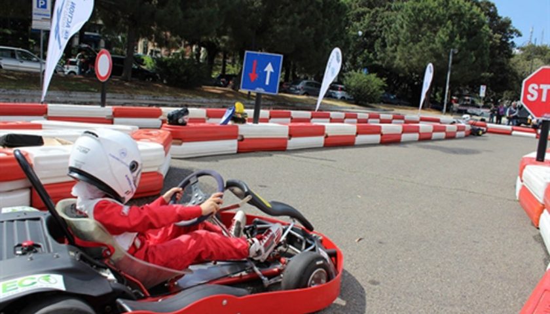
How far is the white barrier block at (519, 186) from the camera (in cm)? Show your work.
Endpoints: (519, 177), (516, 199)
Actual size ≈ 32.8 cm
Apparent size = sqrt((519 - 516)^2 + (199 - 177)^2) = 22 px
Focal length ≈ 460 px
Depth = focal length * actual size / apparent size = 460 * 32.8 / 22 = 685.8 cm
